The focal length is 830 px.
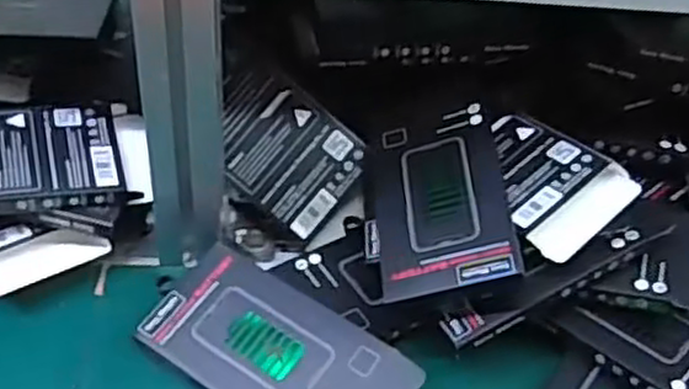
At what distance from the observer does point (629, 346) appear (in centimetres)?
47.3

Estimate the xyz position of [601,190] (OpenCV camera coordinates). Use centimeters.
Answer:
(15.0, -0.2, 48.6)

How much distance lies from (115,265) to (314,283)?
127 mm

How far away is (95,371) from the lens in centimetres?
45.9

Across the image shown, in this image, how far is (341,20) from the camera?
59.7 centimetres

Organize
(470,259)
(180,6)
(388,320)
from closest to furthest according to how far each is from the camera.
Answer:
(180,6), (470,259), (388,320)

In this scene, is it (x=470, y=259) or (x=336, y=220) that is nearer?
(x=470, y=259)

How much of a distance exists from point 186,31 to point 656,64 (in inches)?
13.10

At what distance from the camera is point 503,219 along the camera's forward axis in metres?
0.465

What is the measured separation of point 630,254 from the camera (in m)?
0.477

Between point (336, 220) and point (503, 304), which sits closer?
point (503, 304)

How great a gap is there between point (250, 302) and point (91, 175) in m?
0.123

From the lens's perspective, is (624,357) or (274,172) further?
(274,172)

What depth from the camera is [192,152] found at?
472 mm

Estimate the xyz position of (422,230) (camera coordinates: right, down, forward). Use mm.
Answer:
(44, 21, 474)

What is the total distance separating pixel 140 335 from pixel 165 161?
0.100 metres

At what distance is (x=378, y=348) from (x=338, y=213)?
4.22 inches

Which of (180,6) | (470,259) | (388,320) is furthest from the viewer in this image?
(388,320)

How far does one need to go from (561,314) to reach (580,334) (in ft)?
0.052

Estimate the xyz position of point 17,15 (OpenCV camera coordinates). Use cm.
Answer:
(-23.3, -12.8, 59.6)

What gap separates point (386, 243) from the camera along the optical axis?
0.480 metres

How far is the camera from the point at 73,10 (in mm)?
600

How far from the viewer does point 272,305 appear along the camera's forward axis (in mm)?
480
